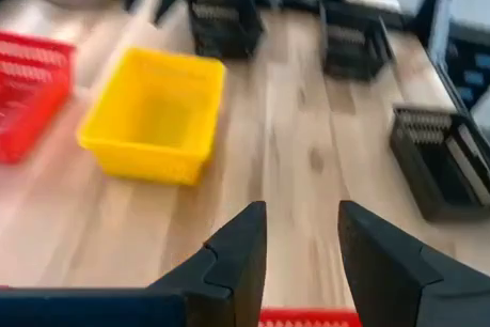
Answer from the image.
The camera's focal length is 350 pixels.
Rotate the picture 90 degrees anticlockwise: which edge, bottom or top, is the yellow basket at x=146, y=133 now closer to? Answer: Bottom
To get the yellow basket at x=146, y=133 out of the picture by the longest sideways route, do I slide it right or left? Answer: Right
